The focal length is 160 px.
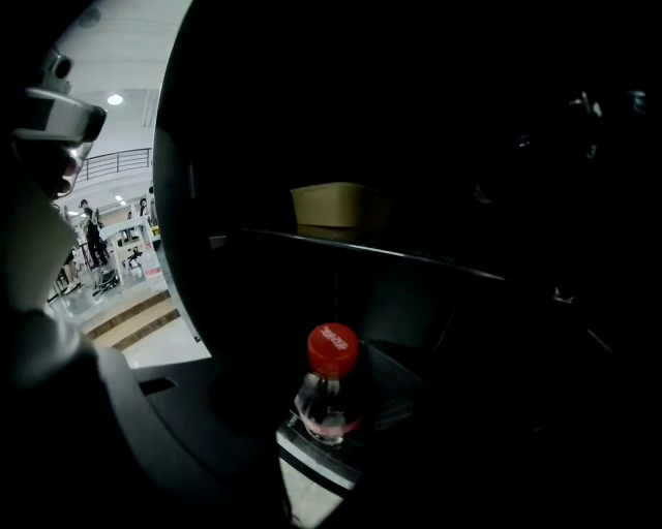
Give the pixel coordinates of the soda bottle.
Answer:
(328,402)

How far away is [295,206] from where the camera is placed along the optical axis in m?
0.202

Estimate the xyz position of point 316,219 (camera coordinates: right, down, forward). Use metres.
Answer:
(-0.022, -0.056, 0.185)

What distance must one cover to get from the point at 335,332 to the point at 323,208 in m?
0.133

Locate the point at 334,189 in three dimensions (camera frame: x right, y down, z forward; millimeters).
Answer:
(1, -81, 156)

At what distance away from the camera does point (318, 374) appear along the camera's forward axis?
0.081 m

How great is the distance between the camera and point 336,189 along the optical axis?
0.509ft

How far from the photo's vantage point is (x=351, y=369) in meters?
0.080

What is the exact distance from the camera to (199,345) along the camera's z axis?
3.061 ft

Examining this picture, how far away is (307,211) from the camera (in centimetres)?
18.7

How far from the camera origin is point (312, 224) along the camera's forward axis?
192mm

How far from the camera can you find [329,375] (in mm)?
78
